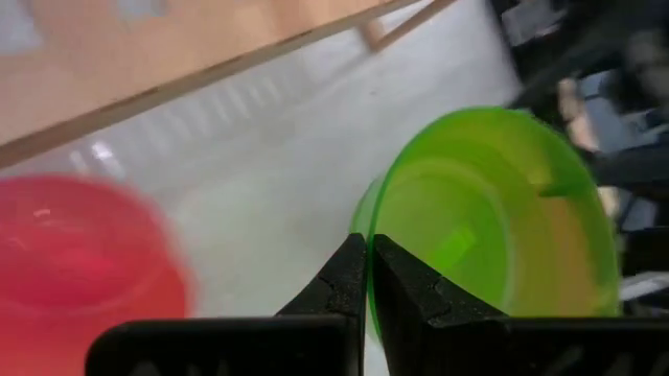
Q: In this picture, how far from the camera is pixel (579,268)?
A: About 156 millimetres.
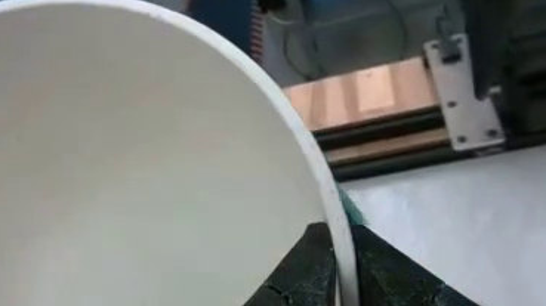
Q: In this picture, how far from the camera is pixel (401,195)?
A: About 485 millimetres.
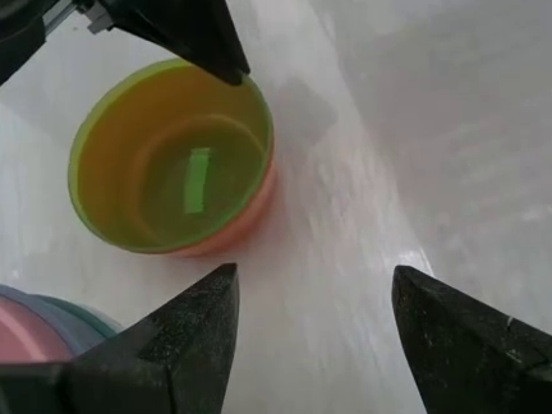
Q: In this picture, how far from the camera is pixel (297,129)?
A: About 274 millimetres.
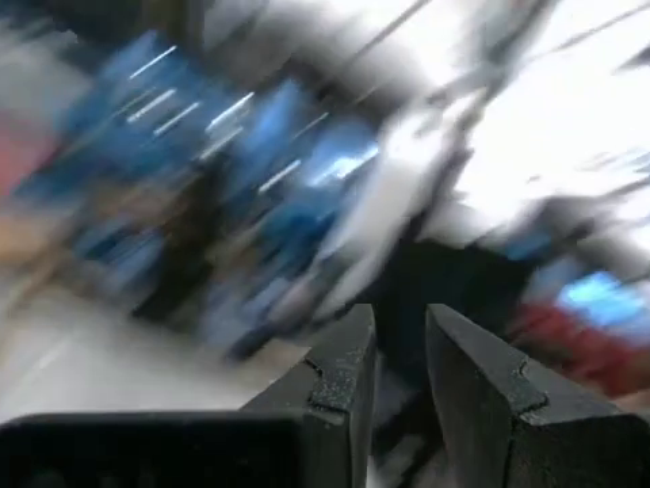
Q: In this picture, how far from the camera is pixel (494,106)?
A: About 1360 millimetres.
